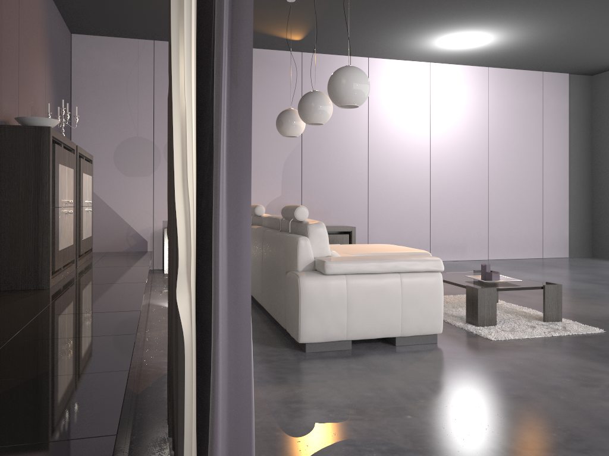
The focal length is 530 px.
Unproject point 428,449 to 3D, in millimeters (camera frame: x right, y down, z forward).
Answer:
(438, 874, 1861)

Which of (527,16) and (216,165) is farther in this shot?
(527,16)

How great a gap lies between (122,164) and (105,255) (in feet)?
4.83

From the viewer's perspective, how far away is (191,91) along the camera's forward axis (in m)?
1.03

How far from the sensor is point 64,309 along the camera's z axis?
2815 mm

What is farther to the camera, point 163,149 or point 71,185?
point 163,149

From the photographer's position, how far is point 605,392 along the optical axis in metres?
2.43

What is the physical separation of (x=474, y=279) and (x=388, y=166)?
3748mm

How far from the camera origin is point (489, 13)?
589cm

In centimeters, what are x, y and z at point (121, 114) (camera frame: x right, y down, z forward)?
(-235, -112, 677)

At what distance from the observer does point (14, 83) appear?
4.10 m

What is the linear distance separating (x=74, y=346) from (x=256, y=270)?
2.28m

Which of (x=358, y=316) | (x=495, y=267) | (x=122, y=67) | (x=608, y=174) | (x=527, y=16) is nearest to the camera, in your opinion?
(x=358, y=316)

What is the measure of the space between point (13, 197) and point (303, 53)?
486 cm

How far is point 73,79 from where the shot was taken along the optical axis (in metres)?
6.62

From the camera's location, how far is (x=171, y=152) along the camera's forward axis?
203 centimetres

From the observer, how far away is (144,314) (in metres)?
3.38

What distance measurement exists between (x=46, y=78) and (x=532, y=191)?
7.04 m

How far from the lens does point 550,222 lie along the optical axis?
847 centimetres

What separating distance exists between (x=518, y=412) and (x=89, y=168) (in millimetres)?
4482

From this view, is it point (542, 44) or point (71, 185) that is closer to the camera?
point (71, 185)

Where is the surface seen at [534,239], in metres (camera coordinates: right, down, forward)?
(3.66, 0.60, 8.40)

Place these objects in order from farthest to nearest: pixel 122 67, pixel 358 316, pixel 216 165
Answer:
pixel 122 67 → pixel 358 316 → pixel 216 165
